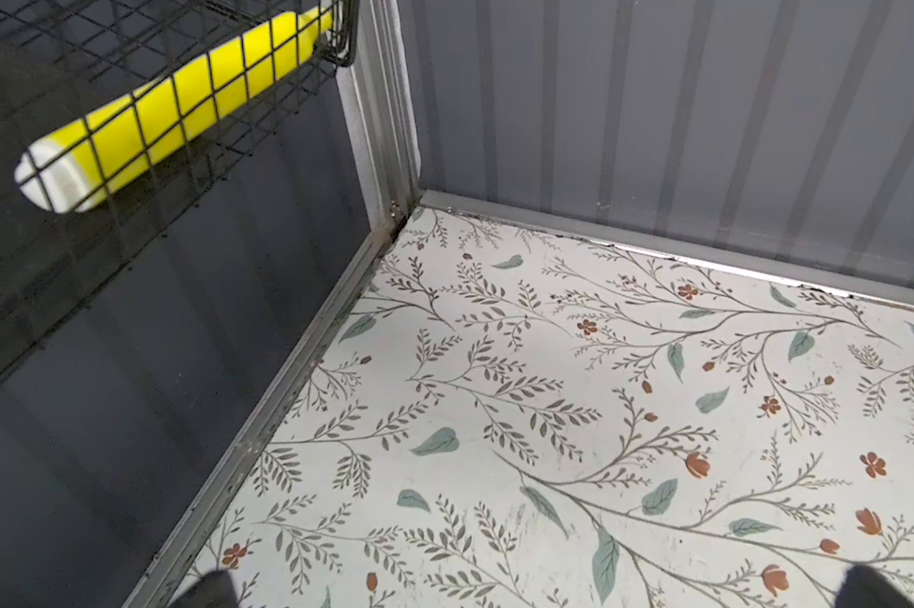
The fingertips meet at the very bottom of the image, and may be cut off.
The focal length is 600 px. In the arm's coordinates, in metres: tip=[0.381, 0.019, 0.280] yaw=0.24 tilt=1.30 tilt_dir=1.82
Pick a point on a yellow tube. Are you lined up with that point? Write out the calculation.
Yellow tube: at (91, 156)
Where the gripper would land if it went straight down: below the image
Error right in the image ≈ -0.093 m
Error up in the image ≈ 0.074 m
Image right, in the arm's axes = (cos(yaw), sin(yaw)) = (cos(0.24), sin(0.24)) = (0.971, 0.238)
Image up, in the arm's axes = (-sin(yaw), cos(yaw)) = (-0.238, 0.971)
Move = error right × image right + error up × image up = -0.093 × (0.971, 0.238) + 0.074 × (-0.238, 0.971) = (-0.108, 0.050) m
Goal = tip + move = (0.381, 0.019) + (-0.108, 0.050) = (0.273, 0.069) m
Distance to move = √((-0.108)² + 0.050²) = 0.119 m
Lined up (within 0.02 m)? 0.119 ≥ 0.02, so no
